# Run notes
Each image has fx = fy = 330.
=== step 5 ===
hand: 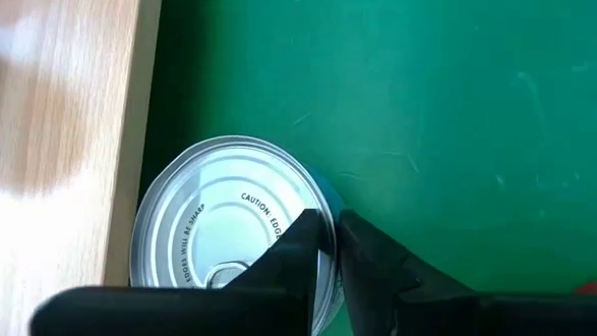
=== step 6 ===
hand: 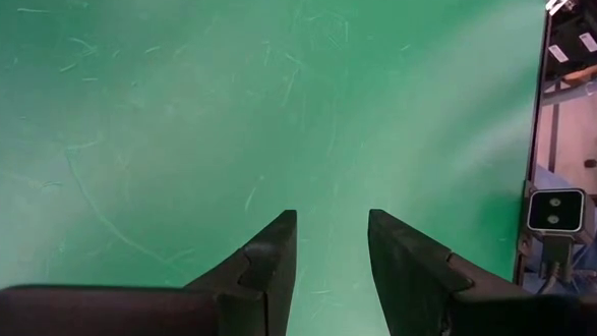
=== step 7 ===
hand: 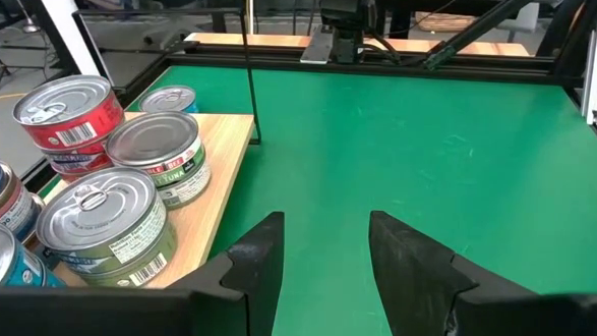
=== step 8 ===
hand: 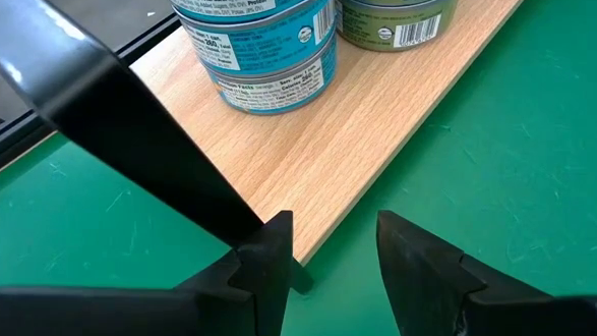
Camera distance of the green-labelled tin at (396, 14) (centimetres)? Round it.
roughly 19 centimeters
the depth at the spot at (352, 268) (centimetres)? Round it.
roughly 20 centimeters
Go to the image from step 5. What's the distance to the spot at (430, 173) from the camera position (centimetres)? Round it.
roughly 12 centimeters
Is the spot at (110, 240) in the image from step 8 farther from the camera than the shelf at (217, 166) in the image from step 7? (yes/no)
no
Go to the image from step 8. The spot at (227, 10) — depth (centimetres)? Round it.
roughly 14 centimeters
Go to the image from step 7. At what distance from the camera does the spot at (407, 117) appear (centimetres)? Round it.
roughly 50 centimeters
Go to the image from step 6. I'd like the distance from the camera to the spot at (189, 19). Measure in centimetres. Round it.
roughly 20 centimeters
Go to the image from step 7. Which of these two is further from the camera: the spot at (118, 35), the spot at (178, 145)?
the spot at (118, 35)
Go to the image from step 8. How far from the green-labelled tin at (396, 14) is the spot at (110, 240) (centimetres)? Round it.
roughly 24 centimeters
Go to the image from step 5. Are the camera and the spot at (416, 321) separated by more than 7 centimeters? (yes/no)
no
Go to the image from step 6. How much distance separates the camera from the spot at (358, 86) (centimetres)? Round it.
roughly 26 centimeters
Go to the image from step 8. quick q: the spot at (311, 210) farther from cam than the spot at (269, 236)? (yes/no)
yes
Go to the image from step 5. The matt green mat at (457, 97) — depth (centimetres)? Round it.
roughly 12 centimeters
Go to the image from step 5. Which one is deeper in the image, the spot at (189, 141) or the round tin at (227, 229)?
the spot at (189, 141)
